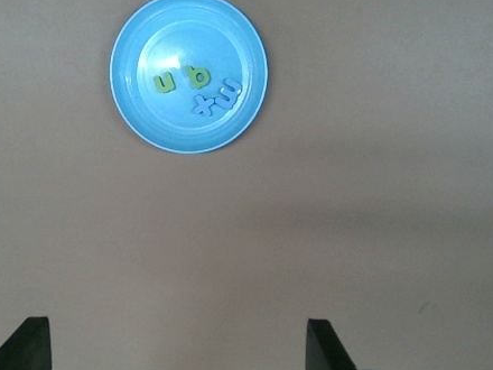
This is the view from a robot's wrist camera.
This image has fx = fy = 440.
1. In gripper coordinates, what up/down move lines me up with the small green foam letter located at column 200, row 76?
6.3 inches up.
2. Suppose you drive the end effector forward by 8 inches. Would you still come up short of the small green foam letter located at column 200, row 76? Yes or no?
Yes.
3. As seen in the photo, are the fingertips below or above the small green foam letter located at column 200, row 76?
Below.
